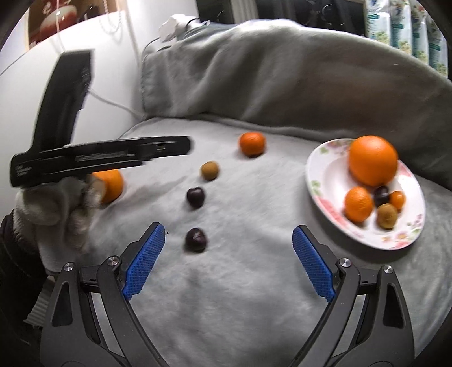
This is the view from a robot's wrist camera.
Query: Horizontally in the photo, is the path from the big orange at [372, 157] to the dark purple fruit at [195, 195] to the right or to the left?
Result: left
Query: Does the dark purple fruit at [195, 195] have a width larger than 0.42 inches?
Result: yes
